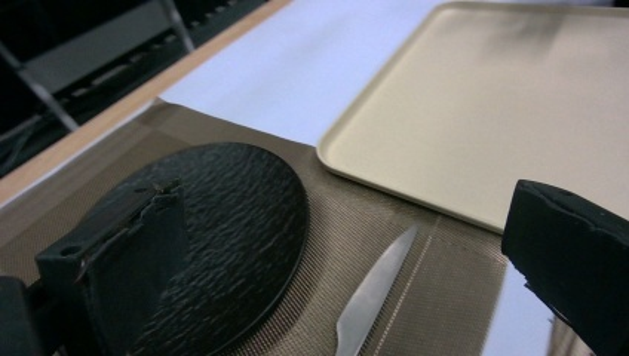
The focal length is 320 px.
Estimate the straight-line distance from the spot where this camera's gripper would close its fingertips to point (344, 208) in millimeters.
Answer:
160

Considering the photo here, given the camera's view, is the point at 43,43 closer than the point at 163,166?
No

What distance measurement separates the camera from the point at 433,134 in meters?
0.31

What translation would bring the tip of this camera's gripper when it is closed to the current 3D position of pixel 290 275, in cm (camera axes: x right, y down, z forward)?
(-2.6, 5.7, 10.2)

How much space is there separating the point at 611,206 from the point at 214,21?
2.47 m

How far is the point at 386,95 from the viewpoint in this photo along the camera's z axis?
1.198 ft

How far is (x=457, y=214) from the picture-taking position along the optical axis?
23.5 centimetres

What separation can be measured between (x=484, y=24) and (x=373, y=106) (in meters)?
0.23

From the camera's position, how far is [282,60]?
18.78 inches

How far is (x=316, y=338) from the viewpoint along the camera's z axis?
0.21 metres

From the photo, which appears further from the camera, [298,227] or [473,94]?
[473,94]

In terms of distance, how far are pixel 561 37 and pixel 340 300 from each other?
0.41m

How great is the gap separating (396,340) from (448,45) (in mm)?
373

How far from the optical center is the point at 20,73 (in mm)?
1341

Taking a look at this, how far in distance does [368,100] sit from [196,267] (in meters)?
0.25

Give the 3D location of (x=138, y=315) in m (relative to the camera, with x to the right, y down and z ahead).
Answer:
(-0.036, 0.028, 0.065)

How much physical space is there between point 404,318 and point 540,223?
5.93 inches

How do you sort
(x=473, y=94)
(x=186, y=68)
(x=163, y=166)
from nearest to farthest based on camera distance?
(x=163, y=166) < (x=473, y=94) < (x=186, y=68)

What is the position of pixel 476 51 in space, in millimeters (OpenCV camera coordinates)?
(202, -159, 398)

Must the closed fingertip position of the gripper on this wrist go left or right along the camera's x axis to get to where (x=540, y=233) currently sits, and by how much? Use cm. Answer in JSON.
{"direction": "right", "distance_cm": 4.5}

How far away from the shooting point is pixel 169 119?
415 mm

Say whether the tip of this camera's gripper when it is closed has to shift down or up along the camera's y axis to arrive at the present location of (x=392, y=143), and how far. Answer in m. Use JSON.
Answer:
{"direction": "up", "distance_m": 0.042}

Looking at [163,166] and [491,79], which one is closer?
[163,166]

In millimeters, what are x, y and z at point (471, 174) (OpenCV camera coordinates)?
(132, -3, 272)

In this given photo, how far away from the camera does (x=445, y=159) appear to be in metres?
0.29

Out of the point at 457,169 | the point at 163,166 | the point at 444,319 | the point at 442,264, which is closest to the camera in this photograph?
the point at 444,319

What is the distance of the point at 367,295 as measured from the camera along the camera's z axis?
8.55 inches
